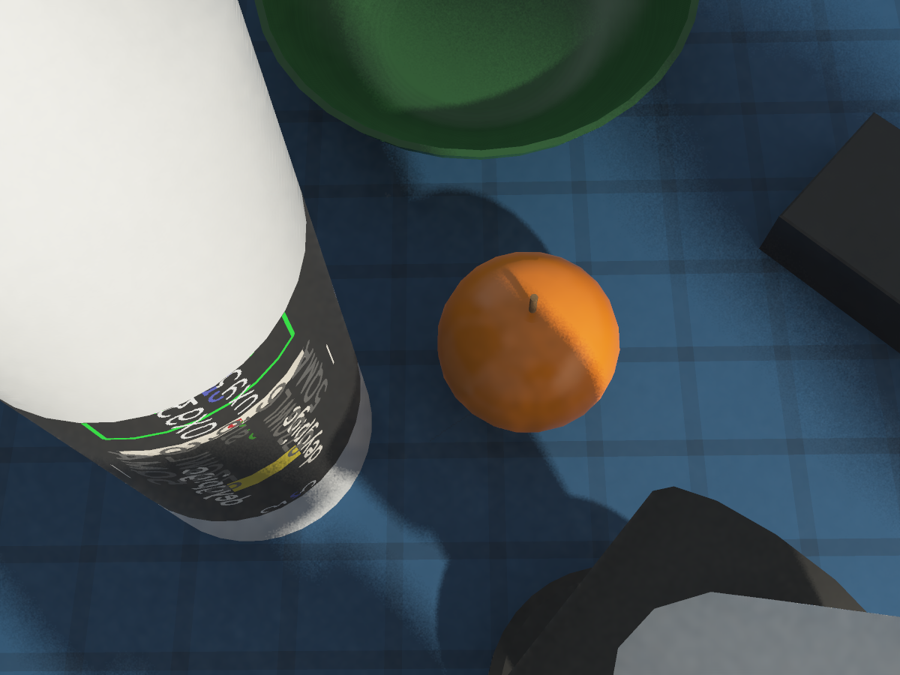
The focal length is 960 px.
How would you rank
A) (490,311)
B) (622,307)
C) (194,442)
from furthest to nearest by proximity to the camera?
(622,307)
(490,311)
(194,442)

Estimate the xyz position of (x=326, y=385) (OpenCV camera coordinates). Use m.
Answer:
(-0.035, 0.014, 0.274)

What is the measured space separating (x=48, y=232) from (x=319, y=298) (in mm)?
109

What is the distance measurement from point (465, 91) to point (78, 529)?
0.237 metres

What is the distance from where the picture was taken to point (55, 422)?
0.212 meters

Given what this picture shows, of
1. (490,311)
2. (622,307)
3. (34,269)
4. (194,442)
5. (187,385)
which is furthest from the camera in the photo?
(622,307)

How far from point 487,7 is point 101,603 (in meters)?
0.295

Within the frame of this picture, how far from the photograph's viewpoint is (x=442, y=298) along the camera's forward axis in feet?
1.269

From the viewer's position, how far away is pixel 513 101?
1.361ft

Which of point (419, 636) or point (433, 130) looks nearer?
point (419, 636)

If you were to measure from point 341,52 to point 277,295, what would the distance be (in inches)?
9.28

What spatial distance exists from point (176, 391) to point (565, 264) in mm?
168

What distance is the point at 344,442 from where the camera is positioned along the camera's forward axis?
1.052 feet

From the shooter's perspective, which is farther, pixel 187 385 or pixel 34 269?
pixel 187 385

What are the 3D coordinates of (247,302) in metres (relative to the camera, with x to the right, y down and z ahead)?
(-0.041, -0.007, 0.197)

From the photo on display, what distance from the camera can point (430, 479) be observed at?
0.360 metres

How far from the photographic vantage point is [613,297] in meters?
0.385

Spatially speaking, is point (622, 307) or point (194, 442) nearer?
point (194, 442)

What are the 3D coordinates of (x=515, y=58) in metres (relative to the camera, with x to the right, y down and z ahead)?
(0.029, -0.122, 0.423)

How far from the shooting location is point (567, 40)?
42.6cm

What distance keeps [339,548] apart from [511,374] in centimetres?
9.5

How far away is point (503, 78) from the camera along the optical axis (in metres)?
0.420

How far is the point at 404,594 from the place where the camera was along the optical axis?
1.133ft
